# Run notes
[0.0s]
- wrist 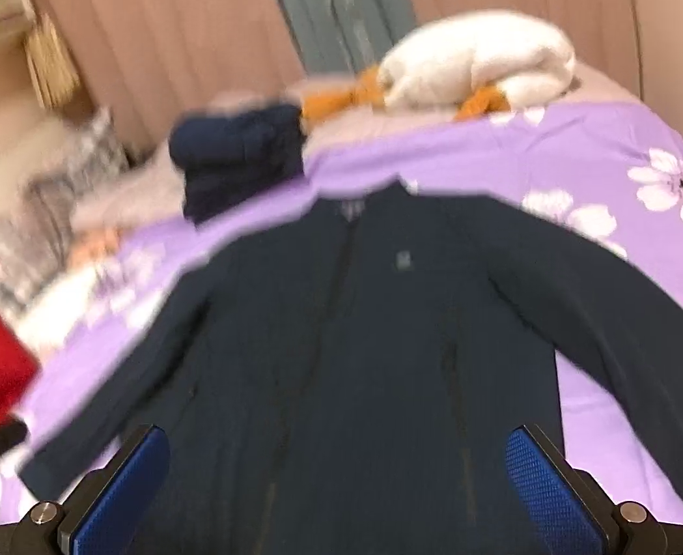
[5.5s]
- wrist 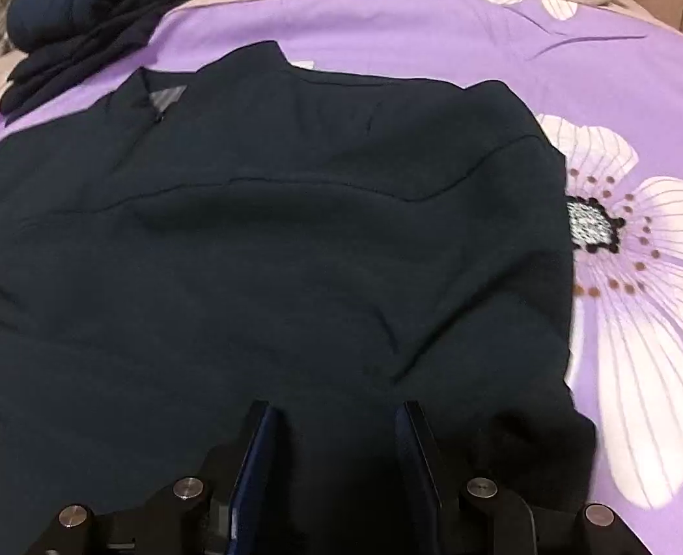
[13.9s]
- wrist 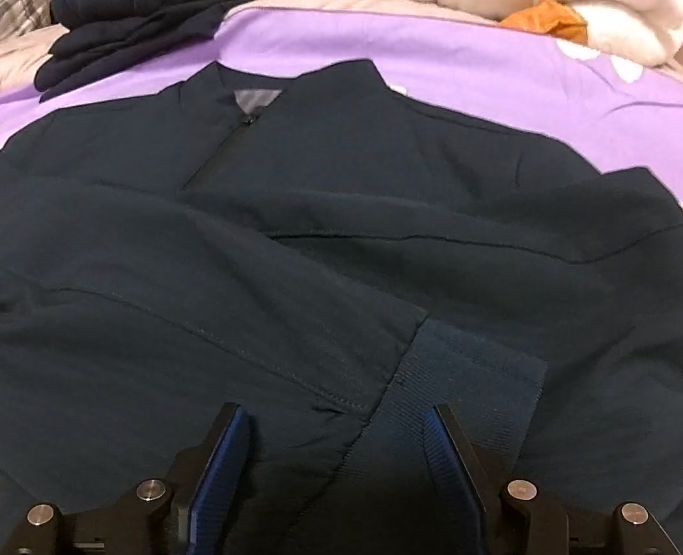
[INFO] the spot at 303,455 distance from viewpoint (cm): 10.7
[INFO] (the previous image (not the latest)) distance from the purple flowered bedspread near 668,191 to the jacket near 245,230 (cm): 25.1
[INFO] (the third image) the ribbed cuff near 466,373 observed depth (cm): 11.6
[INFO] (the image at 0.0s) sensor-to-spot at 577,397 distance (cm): 31.4
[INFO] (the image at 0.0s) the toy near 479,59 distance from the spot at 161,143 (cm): 143.8
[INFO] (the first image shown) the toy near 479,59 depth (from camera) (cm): 74.7
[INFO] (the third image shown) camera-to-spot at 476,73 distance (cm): 38.7
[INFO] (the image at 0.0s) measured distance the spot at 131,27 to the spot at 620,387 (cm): 192.4
